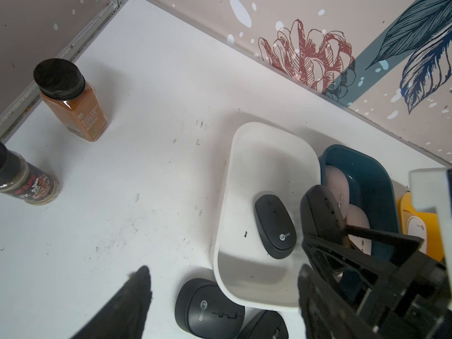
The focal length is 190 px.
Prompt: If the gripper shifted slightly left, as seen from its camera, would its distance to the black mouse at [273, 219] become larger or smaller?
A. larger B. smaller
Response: A.

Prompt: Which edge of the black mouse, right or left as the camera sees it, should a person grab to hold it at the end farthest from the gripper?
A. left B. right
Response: B.

